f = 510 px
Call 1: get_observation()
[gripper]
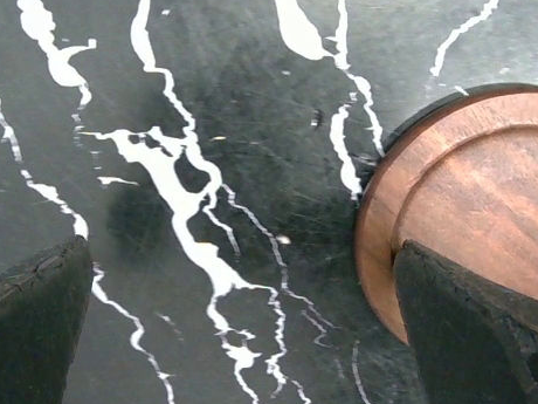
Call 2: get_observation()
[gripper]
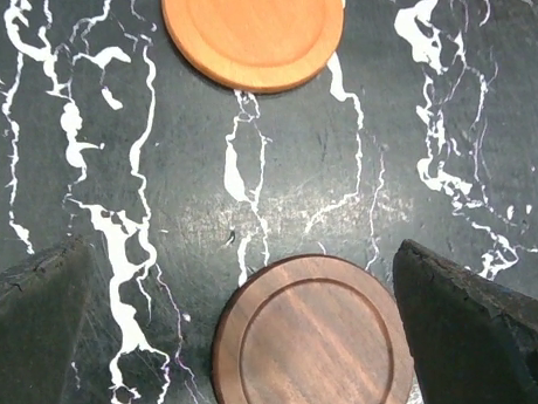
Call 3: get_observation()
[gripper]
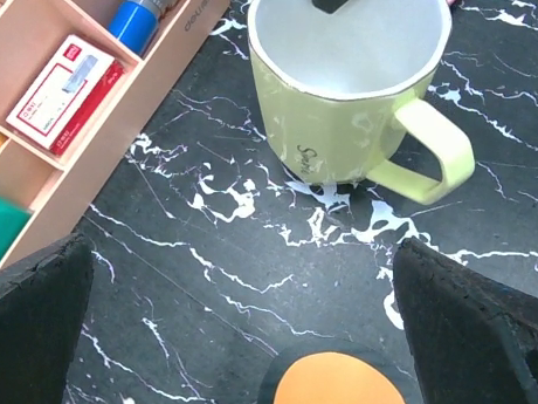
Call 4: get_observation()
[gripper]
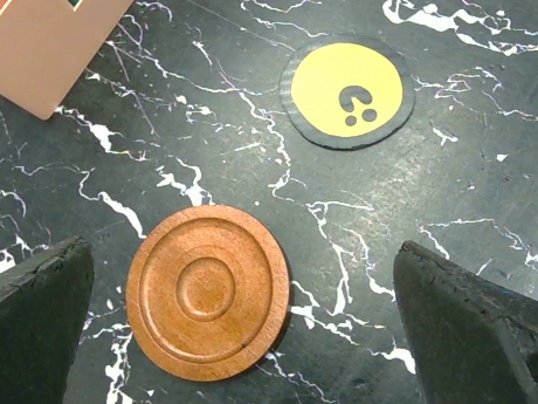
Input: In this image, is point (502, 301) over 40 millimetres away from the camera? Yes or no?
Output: yes
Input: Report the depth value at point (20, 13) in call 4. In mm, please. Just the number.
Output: 331
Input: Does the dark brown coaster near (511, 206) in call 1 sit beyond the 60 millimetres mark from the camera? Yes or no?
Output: yes
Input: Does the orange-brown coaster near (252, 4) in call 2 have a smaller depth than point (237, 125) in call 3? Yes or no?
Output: yes
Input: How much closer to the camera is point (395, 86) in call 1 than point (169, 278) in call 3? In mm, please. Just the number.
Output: 161
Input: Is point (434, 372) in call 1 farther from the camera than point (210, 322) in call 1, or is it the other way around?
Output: point (210, 322) in call 1
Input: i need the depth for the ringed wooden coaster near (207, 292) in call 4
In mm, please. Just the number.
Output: 322
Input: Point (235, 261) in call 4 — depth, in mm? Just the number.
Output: 320
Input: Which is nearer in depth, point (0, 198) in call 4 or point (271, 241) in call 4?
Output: point (271, 241) in call 4
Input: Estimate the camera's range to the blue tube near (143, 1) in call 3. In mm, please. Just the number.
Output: 327
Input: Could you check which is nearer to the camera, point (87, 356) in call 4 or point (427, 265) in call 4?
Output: point (427, 265) in call 4
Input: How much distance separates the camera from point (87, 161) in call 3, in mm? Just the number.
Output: 299
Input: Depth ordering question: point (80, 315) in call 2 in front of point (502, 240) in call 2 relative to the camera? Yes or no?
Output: yes
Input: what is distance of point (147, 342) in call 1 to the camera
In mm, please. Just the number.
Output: 173
